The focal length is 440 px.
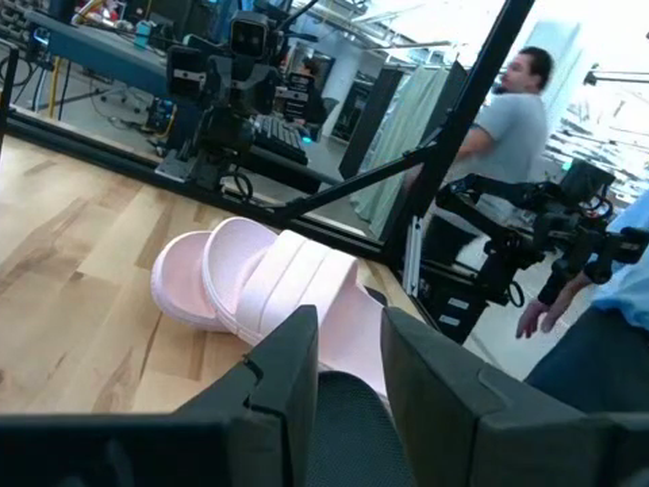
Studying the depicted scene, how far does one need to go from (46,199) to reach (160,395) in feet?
1.031

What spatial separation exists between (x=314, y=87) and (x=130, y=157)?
360 millimetres

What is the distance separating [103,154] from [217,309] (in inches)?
19.15

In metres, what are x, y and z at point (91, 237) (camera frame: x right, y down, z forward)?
(-0.246, -0.006, 0.452)

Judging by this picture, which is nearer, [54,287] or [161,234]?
[54,287]

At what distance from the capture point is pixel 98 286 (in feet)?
1.262

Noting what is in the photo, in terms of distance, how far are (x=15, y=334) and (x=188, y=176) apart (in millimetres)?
450

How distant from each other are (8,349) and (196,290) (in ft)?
0.469

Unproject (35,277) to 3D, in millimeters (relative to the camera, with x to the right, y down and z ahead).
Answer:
(-244, 29, 359)

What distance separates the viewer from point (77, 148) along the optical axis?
0.684m

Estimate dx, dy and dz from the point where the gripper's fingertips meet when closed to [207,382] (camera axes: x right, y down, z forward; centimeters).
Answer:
(-9.7, 8.7, 22.5)

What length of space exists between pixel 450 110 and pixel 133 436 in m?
0.733

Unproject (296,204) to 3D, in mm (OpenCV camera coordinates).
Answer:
(-50, -69, 785)

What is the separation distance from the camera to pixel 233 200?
2.395 ft

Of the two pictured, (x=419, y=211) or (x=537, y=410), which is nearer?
(x=537, y=410)

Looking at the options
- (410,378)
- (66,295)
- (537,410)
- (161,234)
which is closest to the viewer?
(537,410)

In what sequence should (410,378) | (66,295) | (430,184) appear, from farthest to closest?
(430,184) → (66,295) → (410,378)

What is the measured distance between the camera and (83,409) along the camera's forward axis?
26.8 cm

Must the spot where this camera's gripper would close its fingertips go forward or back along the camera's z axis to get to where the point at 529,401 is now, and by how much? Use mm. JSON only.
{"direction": "back", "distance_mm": 47}

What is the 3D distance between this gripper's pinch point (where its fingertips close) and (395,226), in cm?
72.5

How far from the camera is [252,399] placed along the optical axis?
2.41 inches

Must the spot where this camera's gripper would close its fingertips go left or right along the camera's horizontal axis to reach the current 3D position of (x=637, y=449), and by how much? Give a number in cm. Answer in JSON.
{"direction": "right", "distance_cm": 1.9}

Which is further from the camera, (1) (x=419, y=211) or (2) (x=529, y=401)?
(1) (x=419, y=211)

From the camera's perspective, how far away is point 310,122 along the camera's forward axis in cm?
56.1

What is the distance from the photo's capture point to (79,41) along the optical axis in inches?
41.04

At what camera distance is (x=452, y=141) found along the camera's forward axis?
28.43 inches

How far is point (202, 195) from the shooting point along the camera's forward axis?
71.4 centimetres
